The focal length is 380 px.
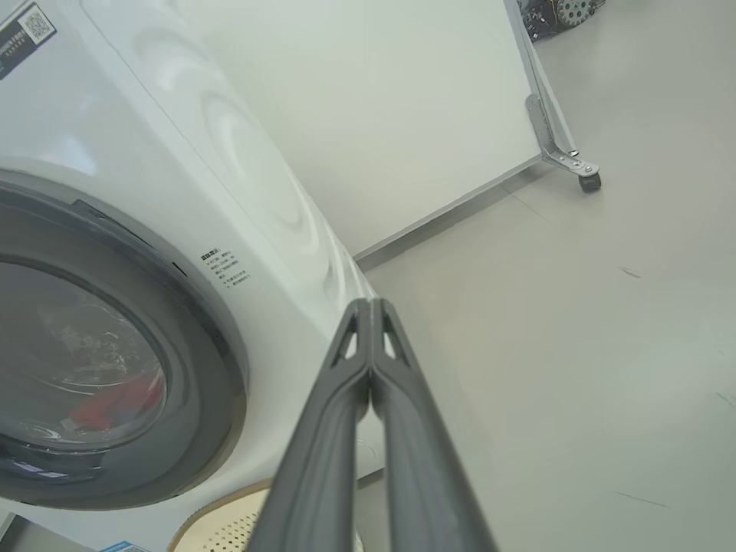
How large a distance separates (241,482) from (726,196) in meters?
0.966

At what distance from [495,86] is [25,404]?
106.4 cm

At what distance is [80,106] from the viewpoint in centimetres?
30.4

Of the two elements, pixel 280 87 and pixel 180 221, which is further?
pixel 280 87

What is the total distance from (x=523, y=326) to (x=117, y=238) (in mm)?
637

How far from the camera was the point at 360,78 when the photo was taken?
851 mm

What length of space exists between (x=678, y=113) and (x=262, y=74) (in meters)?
1.000

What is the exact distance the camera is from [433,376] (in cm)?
70.9

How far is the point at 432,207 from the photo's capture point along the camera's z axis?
1019 millimetres

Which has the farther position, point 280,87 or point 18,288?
point 280,87

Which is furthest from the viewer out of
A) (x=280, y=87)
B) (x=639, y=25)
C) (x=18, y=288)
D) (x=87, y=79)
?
(x=639, y=25)

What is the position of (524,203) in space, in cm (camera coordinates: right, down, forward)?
(40.5, -18.7, 100.7)

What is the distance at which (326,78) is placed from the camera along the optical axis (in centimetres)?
84.1

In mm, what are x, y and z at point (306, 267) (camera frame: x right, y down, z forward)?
(-85, -11, 518)

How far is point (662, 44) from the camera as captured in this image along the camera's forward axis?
132.6 centimetres

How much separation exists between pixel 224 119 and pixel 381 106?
1.468 feet

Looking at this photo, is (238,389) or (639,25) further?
(639,25)

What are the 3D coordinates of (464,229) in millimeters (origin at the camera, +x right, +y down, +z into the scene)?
(265, -126, 1054)

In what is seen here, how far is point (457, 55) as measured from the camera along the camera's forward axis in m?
0.857

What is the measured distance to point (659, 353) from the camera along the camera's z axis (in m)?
0.530

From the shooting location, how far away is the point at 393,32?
819 millimetres

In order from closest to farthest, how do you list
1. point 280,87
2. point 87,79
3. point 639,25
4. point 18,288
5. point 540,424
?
point 87,79 < point 18,288 < point 540,424 < point 280,87 < point 639,25

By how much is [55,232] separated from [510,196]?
3.330ft
